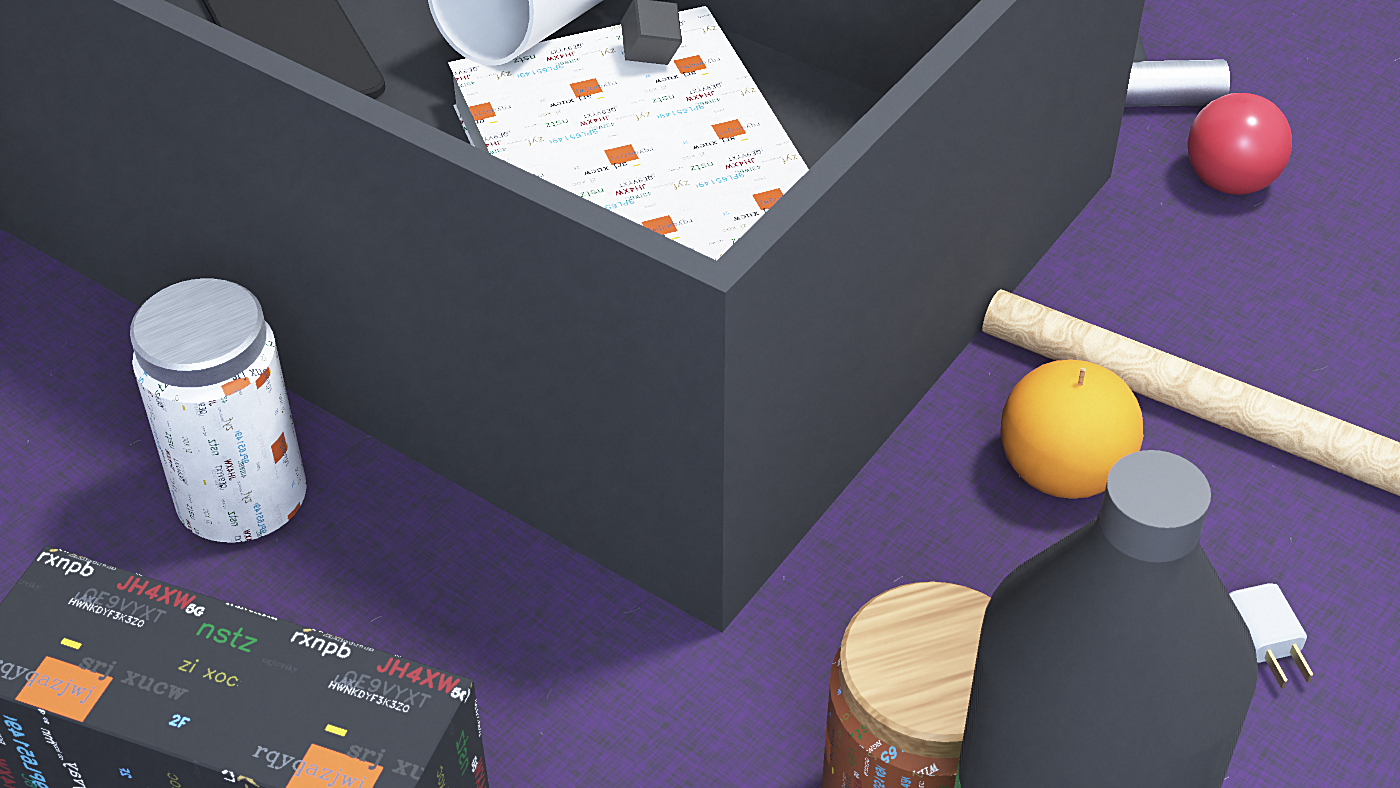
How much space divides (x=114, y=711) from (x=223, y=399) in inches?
10.76

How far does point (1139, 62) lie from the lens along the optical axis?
118.6 cm

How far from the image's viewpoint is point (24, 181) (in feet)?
3.509

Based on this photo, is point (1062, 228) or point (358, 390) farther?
point (1062, 228)

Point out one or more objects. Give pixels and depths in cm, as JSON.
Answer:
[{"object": "block", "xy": [651, 31], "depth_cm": 114.1}, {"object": "charger", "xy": [1272, 628], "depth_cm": 90.9}]

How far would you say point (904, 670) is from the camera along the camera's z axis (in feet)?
2.500

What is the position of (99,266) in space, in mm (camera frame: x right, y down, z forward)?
(-327, -69, 1079)

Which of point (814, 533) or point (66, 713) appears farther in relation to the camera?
point (814, 533)

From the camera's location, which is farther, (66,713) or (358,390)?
(358,390)

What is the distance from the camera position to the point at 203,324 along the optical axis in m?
0.893

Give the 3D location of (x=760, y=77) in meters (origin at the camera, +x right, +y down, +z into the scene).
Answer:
(0.037, -0.194, 1.214)

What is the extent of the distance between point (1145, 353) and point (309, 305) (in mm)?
424

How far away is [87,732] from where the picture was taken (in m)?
0.636

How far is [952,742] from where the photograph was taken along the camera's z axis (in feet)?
2.437

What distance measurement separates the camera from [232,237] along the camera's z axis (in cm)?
97.2

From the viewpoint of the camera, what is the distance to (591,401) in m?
0.872

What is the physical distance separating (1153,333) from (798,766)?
33.7 centimetres

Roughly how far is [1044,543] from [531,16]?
42.7cm
